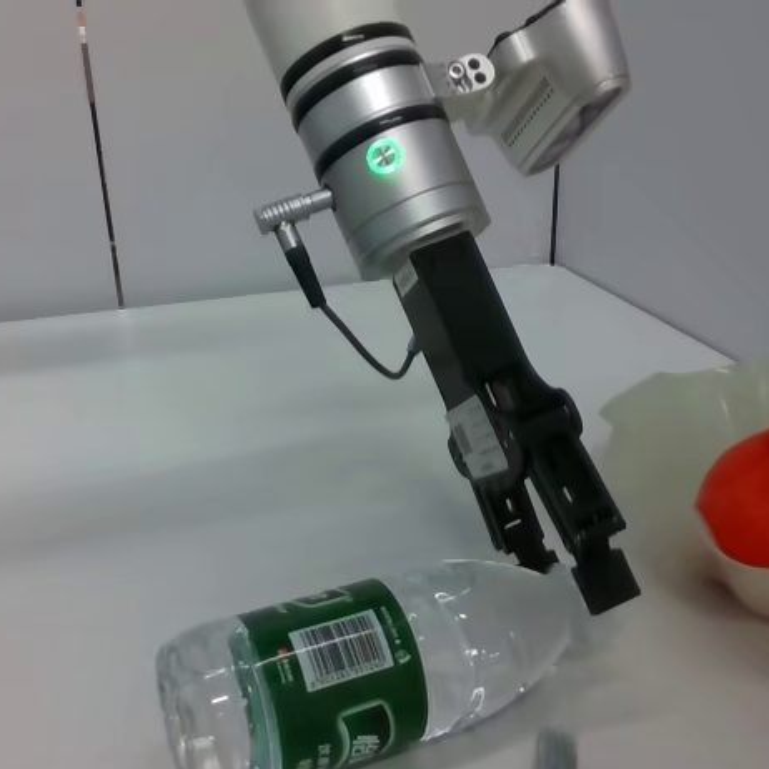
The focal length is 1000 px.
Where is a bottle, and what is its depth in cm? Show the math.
Location: (288, 694)
Edge pixels: (352, 586), (397, 751)
Apparent size = √((397 - 352)² + (751 - 586)²) = 171 px
Actual size ≈ 5.7 cm
Depth = focal length × actual size / apparent size = 1000 × 5.7 / 171 = 33.3 cm
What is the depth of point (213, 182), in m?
0.853
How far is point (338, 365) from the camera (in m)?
0.736
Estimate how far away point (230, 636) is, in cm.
34.0
